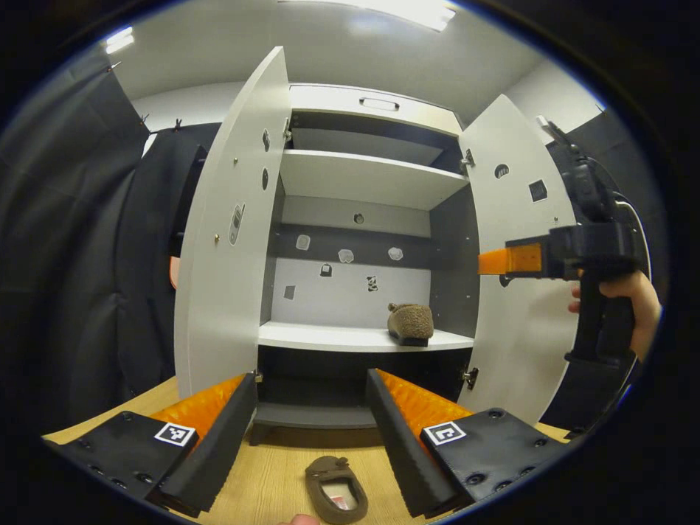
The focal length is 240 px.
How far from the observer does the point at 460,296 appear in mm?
604

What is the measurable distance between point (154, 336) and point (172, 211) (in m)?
0.73

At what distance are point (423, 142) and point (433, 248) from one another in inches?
16.20

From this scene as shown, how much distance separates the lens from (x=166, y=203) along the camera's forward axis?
898 millimetres

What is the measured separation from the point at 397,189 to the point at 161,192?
112.1cm

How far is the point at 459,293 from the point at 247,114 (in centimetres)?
65.9

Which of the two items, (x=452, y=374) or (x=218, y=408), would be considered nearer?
(x=218, y=408)

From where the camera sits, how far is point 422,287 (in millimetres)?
804

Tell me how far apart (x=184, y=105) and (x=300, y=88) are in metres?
1.30

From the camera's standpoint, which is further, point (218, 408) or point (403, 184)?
point (403, 184)

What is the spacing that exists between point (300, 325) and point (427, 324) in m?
0.37

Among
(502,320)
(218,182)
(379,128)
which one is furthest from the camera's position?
(379,128)

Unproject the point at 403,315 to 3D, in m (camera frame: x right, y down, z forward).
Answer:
(0.112, 0.120, 0.463)

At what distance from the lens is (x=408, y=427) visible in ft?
0.27

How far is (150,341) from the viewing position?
77.6cm

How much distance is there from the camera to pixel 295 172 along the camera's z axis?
0.62m

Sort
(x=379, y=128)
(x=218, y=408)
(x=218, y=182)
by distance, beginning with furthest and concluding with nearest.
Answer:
1. (x=379, y=128)
2. (x=218, y=182)
3. (x=218, y=408)

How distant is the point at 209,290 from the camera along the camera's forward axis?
0.21 m

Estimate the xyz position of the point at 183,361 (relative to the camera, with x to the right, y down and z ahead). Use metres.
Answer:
(-0.147, 0.104, 0.158)

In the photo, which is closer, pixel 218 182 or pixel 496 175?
pixel 218 182

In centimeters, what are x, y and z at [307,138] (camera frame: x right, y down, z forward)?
(-12.8, -48.3, 70.2)

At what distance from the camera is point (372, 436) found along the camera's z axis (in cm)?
50.8

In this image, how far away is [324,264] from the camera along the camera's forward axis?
2.377 feet
